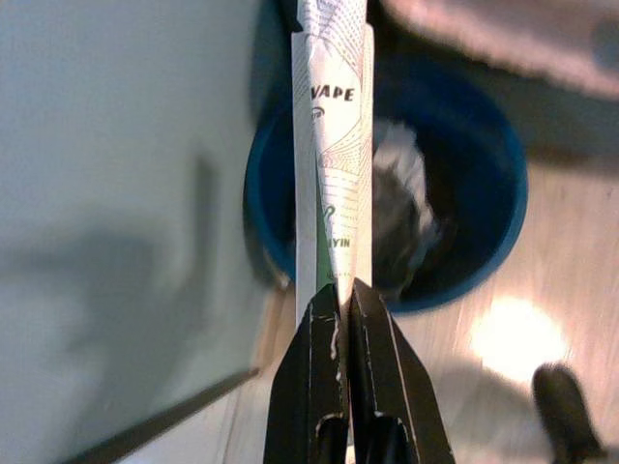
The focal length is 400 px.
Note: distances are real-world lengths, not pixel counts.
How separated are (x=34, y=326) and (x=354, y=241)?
0.180 meters

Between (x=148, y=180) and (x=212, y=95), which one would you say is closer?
(x=148, y=180)

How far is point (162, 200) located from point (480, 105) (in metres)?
0.366

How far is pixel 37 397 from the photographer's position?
0.204 m

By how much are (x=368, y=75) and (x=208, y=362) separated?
15.26 inches

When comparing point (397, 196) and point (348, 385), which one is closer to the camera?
point (348, 385)

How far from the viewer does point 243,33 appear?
367 millimetres

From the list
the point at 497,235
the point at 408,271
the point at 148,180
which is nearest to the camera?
the point at 148,180

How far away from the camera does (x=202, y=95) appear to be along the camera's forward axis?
31.3 centimetres

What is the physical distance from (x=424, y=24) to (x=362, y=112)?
151 millimetres

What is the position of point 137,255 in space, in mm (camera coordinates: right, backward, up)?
(-118, -266, -16)

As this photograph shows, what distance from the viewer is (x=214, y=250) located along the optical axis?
389 mm

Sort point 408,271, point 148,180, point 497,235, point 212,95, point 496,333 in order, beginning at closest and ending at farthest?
point 148,180 < point 212,95 < point 497,235 < point 408,271 < point 496,333

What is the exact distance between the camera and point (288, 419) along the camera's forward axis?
0.220 feet

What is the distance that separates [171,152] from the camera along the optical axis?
0.283 meters

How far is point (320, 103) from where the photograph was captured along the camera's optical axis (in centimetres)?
9.9

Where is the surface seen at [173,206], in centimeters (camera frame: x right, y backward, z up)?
(-10.6, -30.0, 2.0)

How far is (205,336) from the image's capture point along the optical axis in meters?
0.410

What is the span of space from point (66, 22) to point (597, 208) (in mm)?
760

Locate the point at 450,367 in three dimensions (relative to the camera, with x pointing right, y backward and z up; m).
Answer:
(0.221, -0.640, -0.220)

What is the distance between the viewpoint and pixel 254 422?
26.29 inches

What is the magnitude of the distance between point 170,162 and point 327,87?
21.4 cm

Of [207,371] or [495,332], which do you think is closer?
[207,371]
